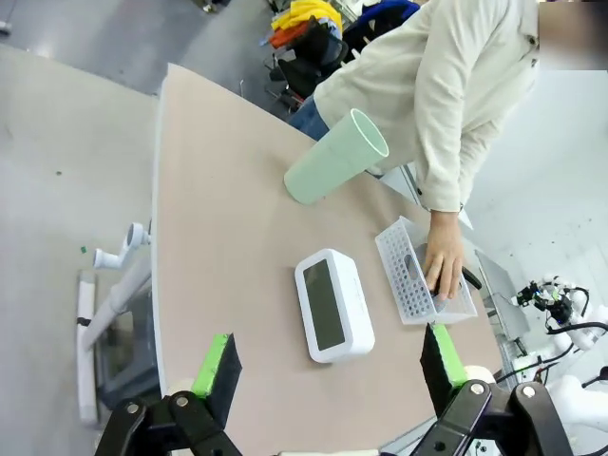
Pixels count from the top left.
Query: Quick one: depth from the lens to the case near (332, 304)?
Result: around 405 millimetres
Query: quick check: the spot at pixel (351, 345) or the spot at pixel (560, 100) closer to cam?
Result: the spot at pixel (351, 345)
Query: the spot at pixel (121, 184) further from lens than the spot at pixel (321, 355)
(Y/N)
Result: Y
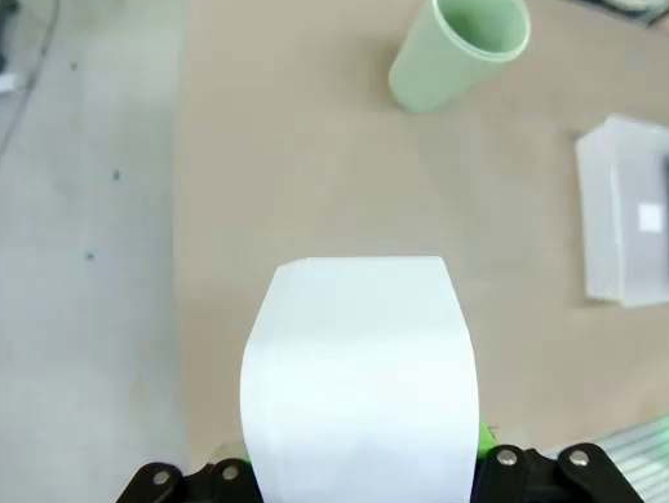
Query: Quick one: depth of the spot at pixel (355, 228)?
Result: around 466 millimetres
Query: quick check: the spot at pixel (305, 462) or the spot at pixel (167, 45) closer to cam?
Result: the spot at pixel (305, 462)
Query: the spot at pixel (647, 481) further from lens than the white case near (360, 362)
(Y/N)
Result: Y
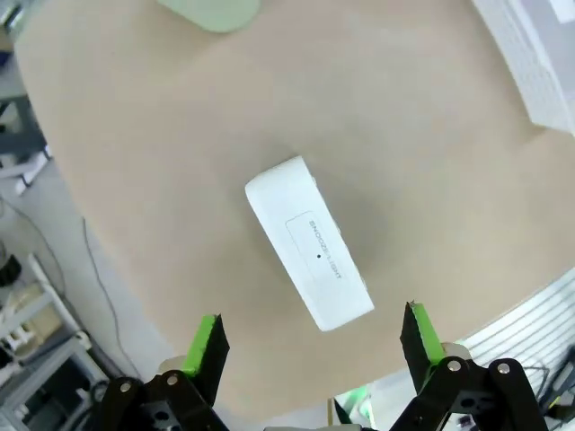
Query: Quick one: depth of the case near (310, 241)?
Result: around 231 millimetres
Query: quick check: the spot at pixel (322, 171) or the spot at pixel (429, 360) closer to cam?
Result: the spot at pixel (429, 360)
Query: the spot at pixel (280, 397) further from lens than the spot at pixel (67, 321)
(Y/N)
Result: N
